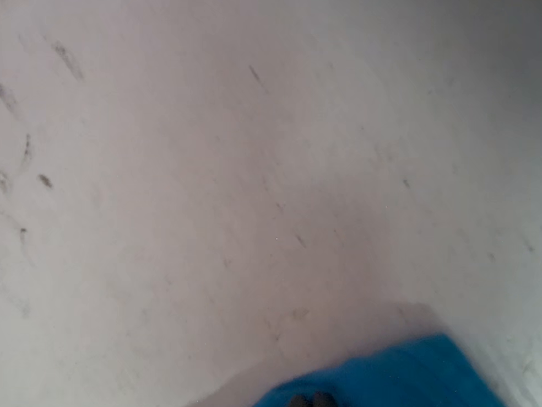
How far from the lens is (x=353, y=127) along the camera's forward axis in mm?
92

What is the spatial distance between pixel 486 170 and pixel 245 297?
6.9cm

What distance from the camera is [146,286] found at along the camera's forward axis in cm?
11.1

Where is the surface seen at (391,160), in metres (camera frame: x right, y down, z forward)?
(0.030, -0.010, 0.090)

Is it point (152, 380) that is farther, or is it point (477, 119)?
point (152, 380)

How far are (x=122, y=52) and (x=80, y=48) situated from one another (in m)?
0.013

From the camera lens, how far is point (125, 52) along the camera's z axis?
109 millimetres

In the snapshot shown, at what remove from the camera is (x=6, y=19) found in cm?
11.9

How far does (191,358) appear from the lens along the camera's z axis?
0.108 meters

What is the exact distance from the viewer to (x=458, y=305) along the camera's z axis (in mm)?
88

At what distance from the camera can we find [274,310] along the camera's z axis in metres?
0.101

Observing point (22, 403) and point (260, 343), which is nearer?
point (260, 343)

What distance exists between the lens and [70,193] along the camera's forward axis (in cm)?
11.6

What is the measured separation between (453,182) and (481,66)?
0.027 m

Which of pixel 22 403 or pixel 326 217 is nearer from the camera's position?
pixel 326 217

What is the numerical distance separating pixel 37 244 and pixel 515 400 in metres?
0.139

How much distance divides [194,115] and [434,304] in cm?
7.9

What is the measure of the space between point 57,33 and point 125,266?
2.62 inches

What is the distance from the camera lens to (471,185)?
0.280 ft

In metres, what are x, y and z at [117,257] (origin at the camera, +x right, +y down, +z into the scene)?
(-0.044, 0.015, 0.113)

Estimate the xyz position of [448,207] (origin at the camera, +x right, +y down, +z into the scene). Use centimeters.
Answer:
(4.4, 0.1, 8.7)
